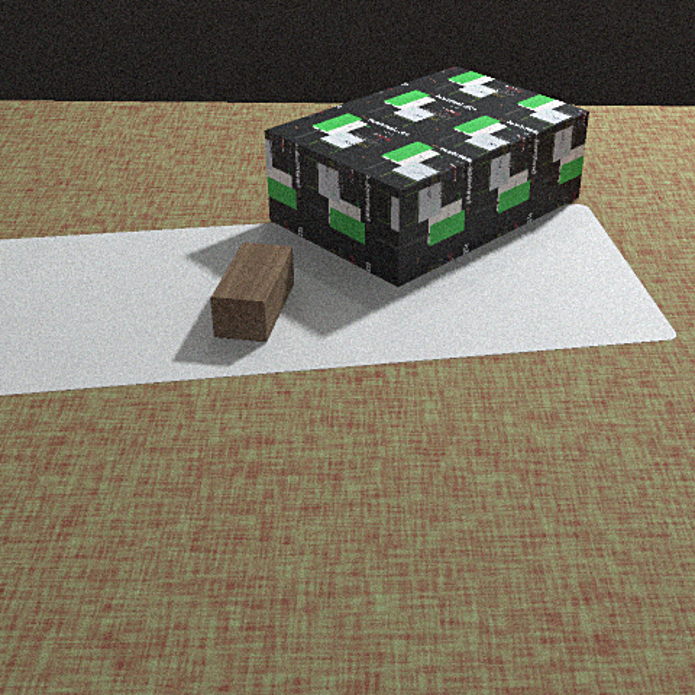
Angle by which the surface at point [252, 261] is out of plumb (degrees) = 90°
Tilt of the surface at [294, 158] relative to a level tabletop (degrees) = 90°
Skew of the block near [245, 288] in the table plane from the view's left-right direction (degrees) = 79°
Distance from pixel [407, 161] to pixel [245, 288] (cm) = 15.1 cm
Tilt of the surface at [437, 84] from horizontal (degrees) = 0°
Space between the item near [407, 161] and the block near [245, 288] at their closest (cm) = 4.9 cm
